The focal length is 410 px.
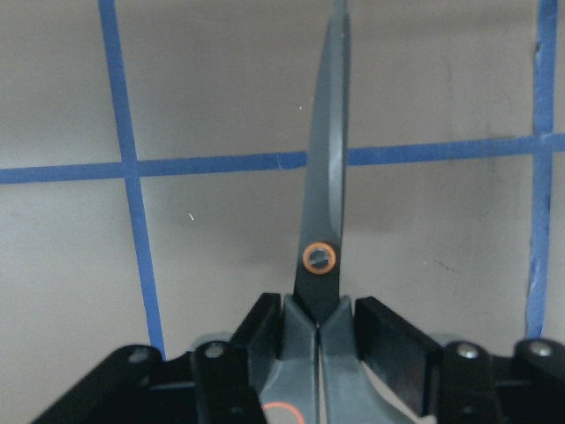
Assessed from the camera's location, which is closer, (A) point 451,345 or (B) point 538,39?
(A) point 451,345

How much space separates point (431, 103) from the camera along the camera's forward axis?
0.713ft

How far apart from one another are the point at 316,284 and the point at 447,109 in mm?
135

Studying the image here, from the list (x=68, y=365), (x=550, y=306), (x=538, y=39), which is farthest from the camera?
(x=68, y=365)

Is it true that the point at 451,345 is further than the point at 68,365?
No

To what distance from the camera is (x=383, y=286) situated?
0.780 feet

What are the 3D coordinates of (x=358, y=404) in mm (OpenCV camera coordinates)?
(20, 54, 115)

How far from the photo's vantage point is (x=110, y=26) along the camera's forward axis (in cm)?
22.9

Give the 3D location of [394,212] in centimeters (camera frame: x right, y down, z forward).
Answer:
(6.1, 0.1, 23.0)

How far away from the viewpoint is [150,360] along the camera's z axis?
0.100 m

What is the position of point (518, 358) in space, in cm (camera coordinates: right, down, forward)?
(5.8, 3.7, 10.1)

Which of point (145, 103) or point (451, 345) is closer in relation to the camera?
point (451, 345)

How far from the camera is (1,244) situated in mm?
261

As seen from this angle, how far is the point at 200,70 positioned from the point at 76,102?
0.255 feet

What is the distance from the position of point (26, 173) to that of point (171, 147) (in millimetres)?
95

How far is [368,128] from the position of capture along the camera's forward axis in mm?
223

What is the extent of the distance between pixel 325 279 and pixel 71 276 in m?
0.194

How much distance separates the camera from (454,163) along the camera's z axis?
22.2 centimetres

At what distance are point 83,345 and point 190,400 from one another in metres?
0.204

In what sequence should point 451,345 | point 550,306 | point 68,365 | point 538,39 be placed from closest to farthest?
point 451,345
point 538,39
point 550,306
point 68,365

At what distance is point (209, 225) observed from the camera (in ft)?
0.799

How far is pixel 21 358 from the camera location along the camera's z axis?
0.273 meters

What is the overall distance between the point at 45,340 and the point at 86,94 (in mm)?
163
